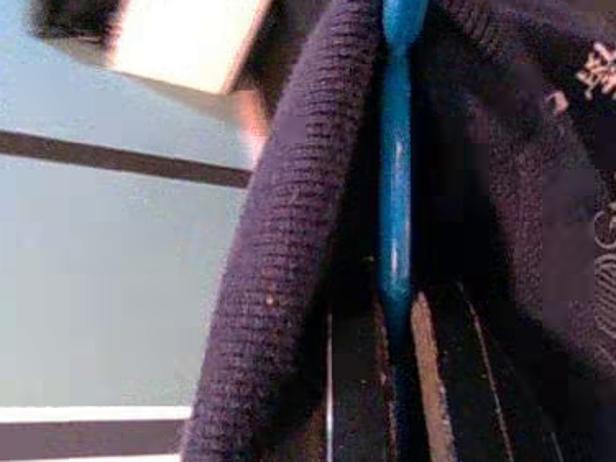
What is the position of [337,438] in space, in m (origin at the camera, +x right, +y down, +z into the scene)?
(0.003, 0.021, 0.068)

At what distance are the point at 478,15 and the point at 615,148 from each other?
5.6 centimetres

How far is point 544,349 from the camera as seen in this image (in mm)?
103

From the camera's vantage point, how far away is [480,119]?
0.096m

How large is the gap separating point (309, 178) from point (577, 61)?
0.230 ft

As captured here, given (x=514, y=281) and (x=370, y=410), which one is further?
(x=514, y=281)

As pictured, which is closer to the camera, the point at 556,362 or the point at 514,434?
the point at 514,434

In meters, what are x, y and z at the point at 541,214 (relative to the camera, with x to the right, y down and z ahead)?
(0.035, -0.003, 0.100)

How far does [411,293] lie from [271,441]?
28 millimetres

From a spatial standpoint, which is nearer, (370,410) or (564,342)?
(370,410)

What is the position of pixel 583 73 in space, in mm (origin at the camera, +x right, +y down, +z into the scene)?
(52, -30, 122)

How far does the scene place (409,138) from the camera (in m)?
0.092

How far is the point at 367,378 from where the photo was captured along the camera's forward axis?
0.073 metres

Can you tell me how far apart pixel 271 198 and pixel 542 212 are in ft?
0.151

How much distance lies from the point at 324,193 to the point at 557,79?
0.218 feet

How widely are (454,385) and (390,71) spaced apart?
4.1 cm

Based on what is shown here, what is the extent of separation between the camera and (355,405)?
7.1 centimetres

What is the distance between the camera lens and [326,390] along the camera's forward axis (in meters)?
0.074

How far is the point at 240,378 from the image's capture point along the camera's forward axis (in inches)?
2.86

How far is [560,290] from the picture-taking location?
0.101m

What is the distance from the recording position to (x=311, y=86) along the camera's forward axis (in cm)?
8.0
